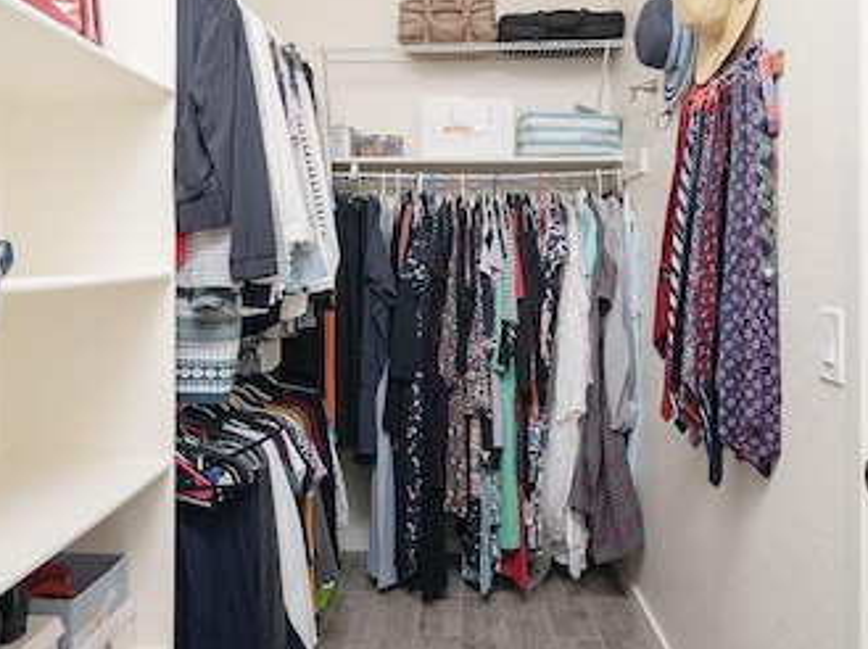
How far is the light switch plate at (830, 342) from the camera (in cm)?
112.2
